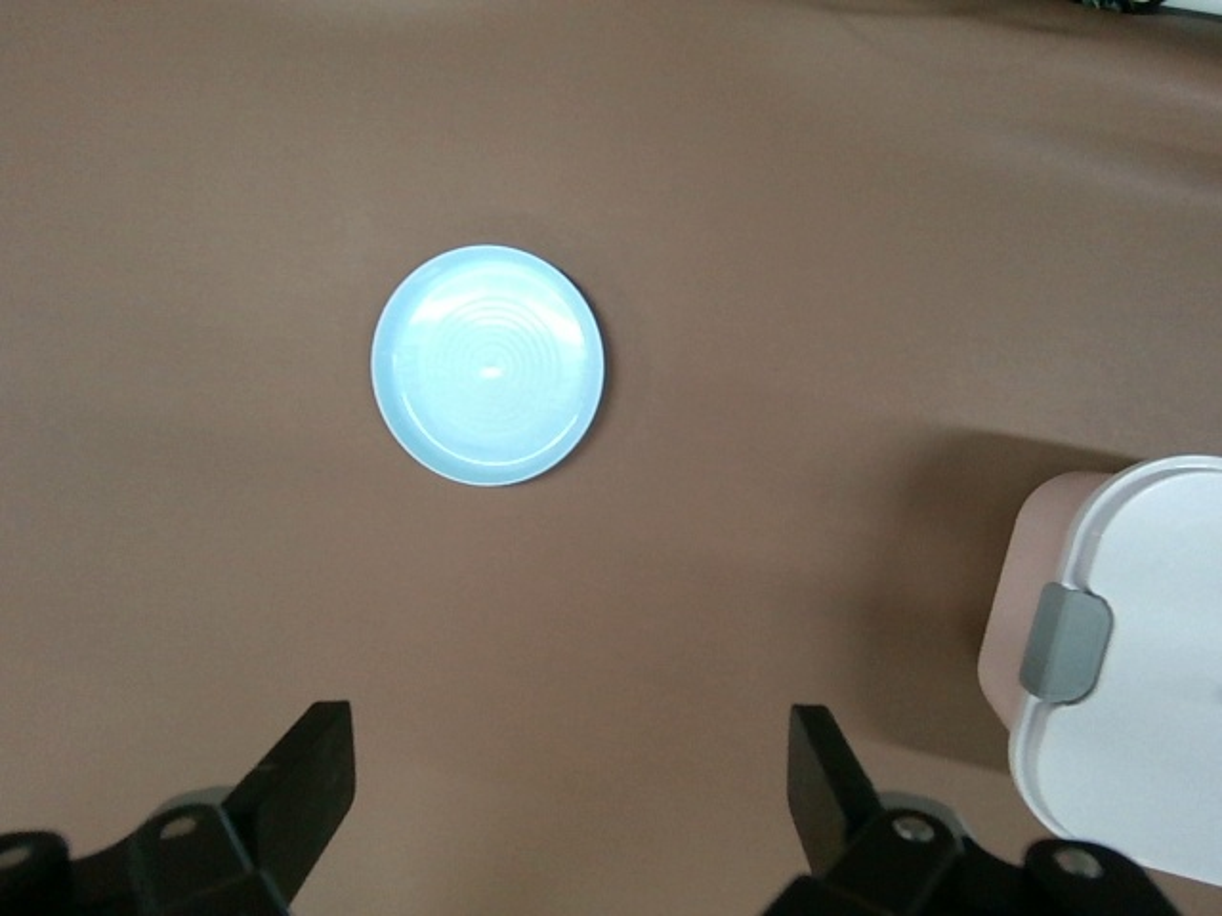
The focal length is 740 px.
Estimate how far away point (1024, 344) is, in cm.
54.2
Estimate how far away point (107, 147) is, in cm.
60.7
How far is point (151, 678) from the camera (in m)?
0.653
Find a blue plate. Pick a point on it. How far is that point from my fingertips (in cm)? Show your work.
Where the fingertips would meet: pixel (570, 745), depth ≈ 16.4 cm
Blue plate: pixel (489, 365), depth ≈ 58.4 cm
Ahead = object depth − fingertip depth = 58.4 − 16.4 = 42.0 cm
Right of the fingertips ≈ -9.0 cm
Down from the fingertips ≈ -14.2 cm
Distance = √(ahead² + right² + down²) = √(42.0² + (-9.0)² + (-14.2)²) = 45.2 cm
